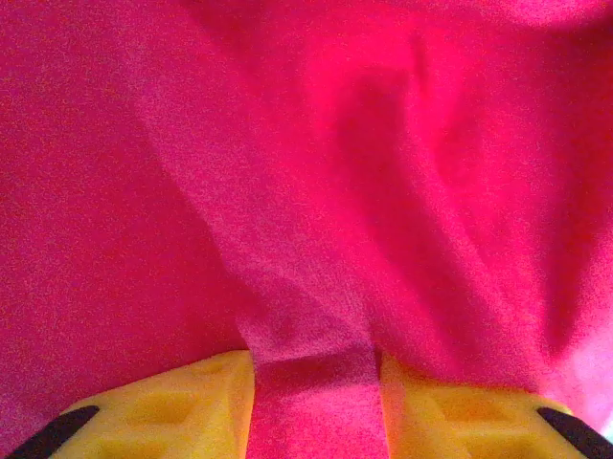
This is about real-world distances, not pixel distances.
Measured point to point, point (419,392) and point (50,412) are 7 centimeters apart.
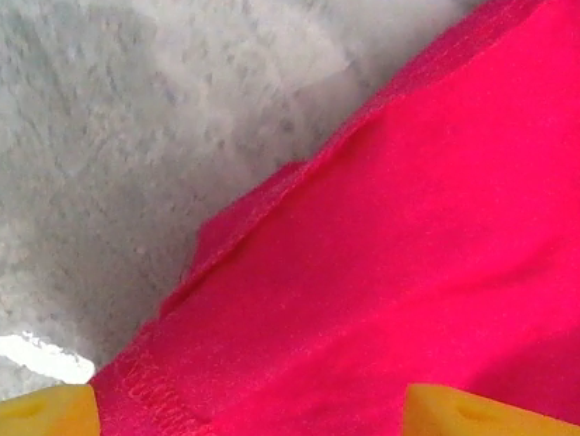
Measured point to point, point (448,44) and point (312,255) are 6 centimeters apart.
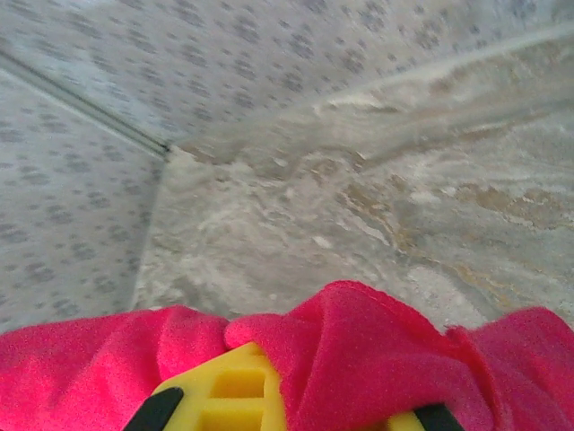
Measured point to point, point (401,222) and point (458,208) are 7 centimeters apart.
